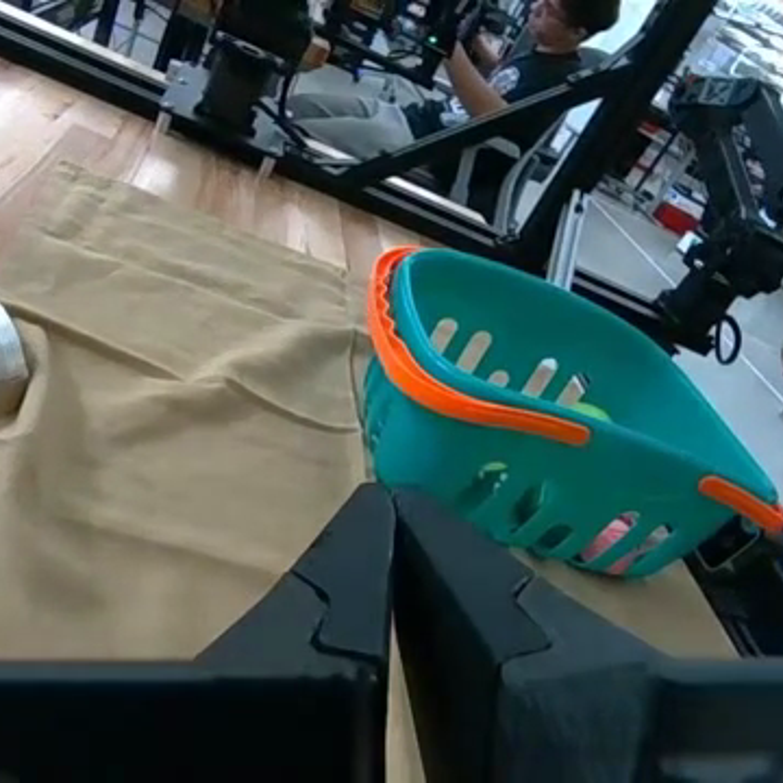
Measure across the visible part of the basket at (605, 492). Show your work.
Physical span ≈ 20.0 cm
Edge pixels: (372, 336), (728, 514)
Apparent span = √((728 - 372)² + (514 - 336)²) = 398 px
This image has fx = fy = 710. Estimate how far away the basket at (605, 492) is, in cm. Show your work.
Distance = focal length × physical span / apparent span = 710 × 20.0 / 398 = 35.7 cm
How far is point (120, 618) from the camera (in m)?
0.253
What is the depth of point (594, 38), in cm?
206.8
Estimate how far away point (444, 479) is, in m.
0.349
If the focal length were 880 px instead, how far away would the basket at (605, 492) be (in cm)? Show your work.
Distance = focal length × physical span / apparent span = 880 × 20.0 / 398 = 44.2 cm
